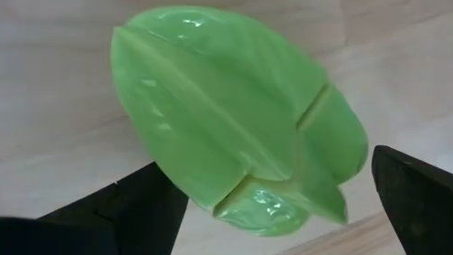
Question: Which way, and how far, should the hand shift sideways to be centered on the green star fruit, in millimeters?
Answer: That's 10 millimetres left.

